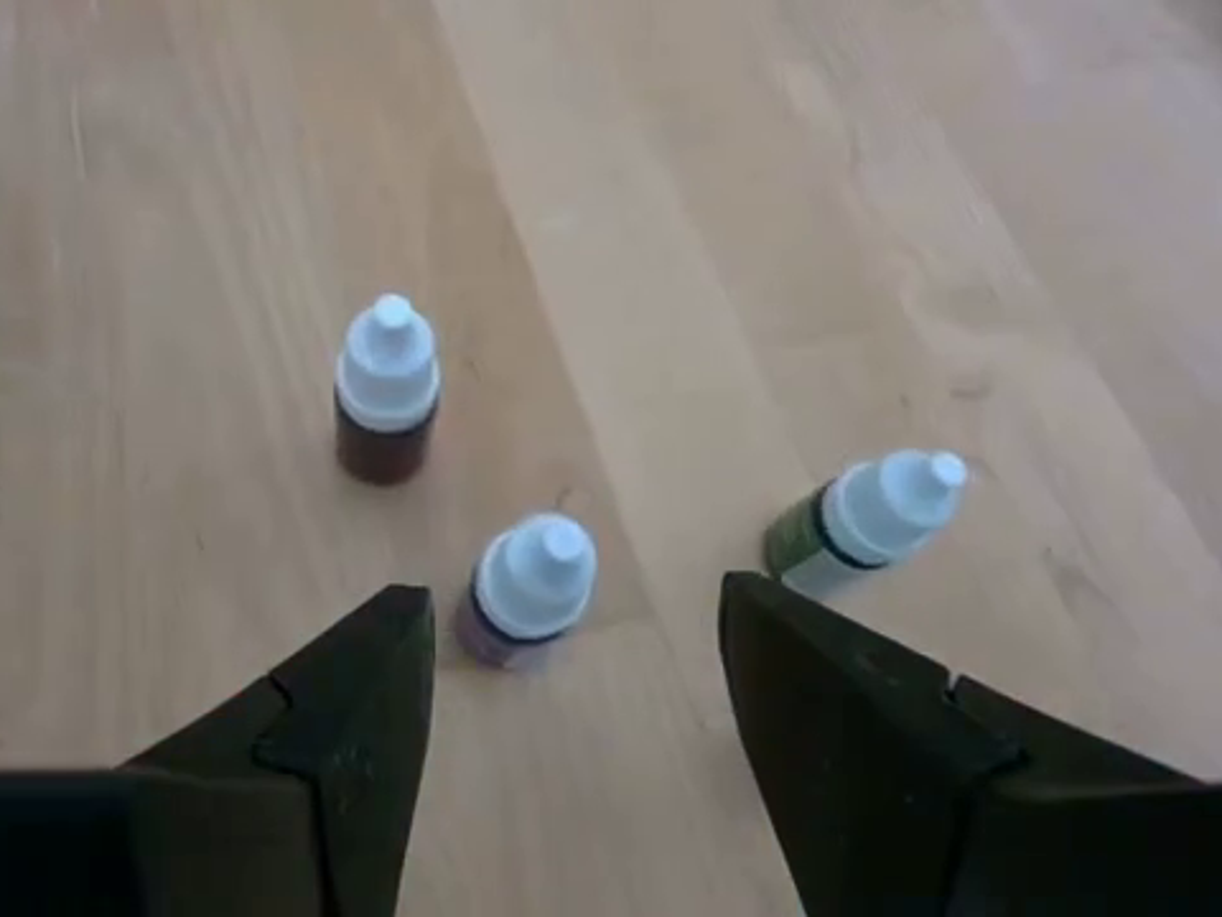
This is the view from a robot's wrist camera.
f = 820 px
Which way across the photo must the small white-capped bottle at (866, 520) be dragged so that it reaches the white cap at (385, 360)? Answer right or left. -> left
Check this for me: is the white cap at (385, 360) wider than 40 mm? (yes/no) -> no
Up or down in the image: which way must the small white-capped bottle move to reach the white cap at (385, 360)? -> up
